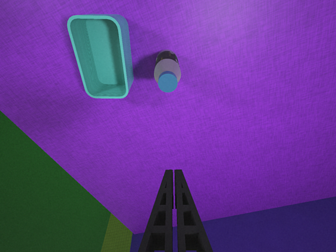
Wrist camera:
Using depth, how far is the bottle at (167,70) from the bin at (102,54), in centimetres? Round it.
18
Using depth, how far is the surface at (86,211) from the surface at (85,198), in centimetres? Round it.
27
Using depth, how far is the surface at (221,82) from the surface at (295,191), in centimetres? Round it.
58
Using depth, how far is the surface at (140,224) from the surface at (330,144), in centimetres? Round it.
79
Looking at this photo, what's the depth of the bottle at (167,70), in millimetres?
259
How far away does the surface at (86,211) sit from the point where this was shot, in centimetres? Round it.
202
